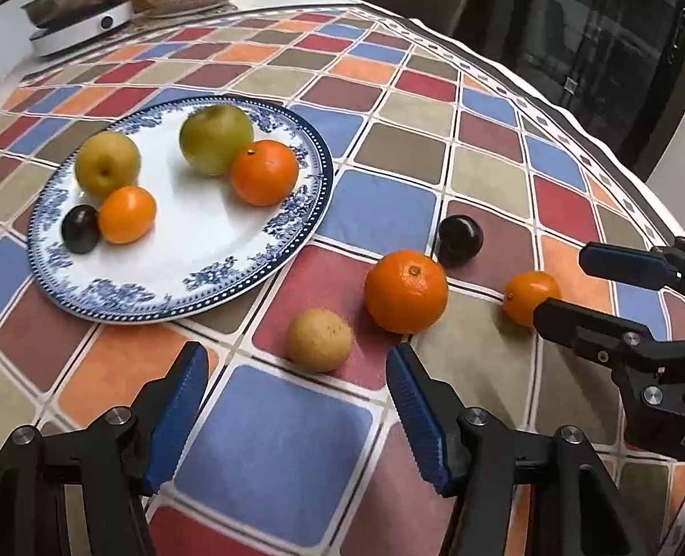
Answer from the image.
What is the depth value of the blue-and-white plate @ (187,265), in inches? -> 6.8 in from the camera.
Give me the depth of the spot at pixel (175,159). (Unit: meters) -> Maybe 0.225 m.
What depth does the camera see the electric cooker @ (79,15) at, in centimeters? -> It's roughly 38.4 cm from the lens.
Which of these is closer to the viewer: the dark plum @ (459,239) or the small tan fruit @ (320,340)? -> It's the small tan fruit.
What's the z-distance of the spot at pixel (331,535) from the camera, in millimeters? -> I'd say 115 mm.
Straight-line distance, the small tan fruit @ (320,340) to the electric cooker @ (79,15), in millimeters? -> That's roughly 766 mm.
